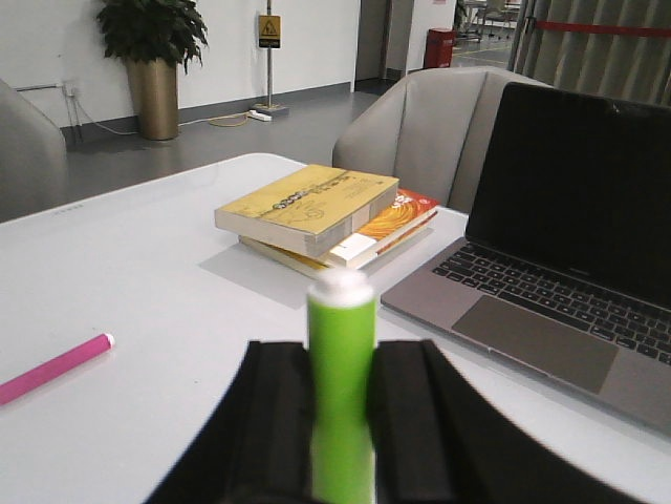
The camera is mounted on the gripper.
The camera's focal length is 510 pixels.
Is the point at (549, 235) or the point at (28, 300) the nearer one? The point at (28, 300).
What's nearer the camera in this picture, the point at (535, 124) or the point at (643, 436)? The point at (643, 436).
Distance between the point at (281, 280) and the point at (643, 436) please 36.6 centimeters.
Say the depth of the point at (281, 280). 58.6 centimeters.
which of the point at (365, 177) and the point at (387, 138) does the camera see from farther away The point at (387, 138).
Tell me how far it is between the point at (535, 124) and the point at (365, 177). 22.1 centimeters.
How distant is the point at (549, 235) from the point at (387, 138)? 53.4 centimeters.
